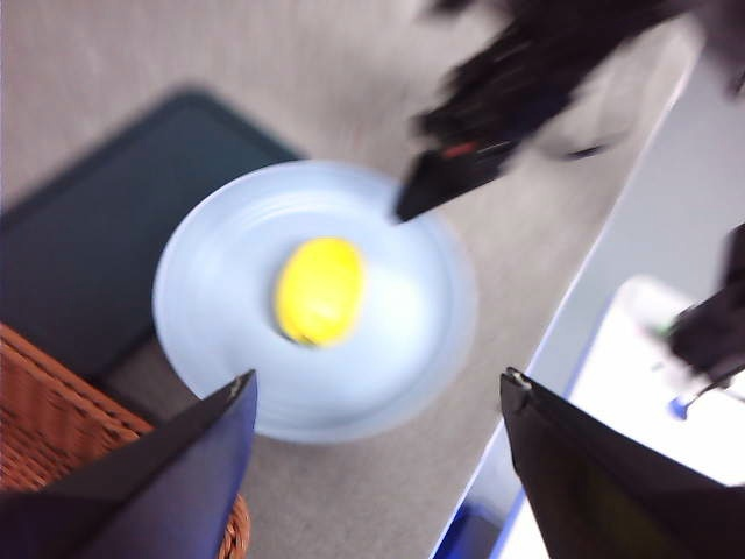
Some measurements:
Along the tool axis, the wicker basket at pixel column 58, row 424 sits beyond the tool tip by 16 cm.
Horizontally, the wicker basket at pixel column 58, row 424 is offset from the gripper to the left.
